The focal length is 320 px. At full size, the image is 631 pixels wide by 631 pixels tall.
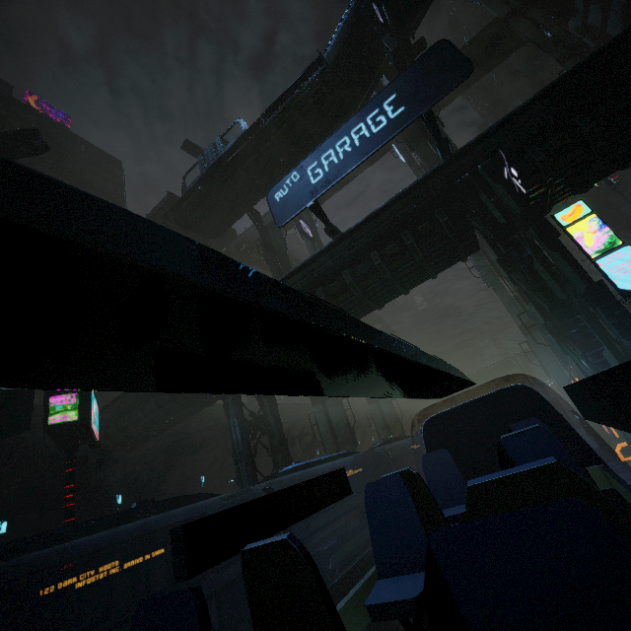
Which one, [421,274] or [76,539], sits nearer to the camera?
[76,539]

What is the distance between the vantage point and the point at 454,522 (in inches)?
143

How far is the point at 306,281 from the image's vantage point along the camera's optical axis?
13469 millimetres

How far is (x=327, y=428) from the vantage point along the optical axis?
74.7 feet

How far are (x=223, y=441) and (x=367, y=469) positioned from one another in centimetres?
1876

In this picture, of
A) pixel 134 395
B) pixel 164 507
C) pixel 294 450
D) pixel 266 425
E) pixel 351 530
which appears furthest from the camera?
pixel 294 450

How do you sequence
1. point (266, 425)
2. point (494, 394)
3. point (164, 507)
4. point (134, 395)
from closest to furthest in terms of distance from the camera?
point (494, 394) → point (164, 507) → point (266, 425) → point (134, 395)

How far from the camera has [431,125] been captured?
9828 mm

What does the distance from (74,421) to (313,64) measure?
86.1ft

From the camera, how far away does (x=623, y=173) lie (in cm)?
5009

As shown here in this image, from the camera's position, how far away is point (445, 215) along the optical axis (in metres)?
10.9

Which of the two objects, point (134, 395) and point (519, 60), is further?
point (519, 60)

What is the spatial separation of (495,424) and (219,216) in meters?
30.9

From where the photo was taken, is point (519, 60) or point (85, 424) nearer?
point (85, 424)

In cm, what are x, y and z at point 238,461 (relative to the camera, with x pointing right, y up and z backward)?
(-346, -654, -1409)

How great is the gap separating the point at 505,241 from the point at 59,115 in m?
71.5

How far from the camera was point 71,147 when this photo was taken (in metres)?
47.8

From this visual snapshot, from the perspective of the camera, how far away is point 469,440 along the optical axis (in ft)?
17.3

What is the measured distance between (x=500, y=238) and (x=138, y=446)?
24503 millimetres

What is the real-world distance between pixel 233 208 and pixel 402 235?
23.4m

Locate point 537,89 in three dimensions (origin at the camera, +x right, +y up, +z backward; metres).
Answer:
(40.34, 41.06, -57.25)

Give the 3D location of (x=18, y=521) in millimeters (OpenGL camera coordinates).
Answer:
(-15693, -10853, -16656)

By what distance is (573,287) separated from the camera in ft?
32.9
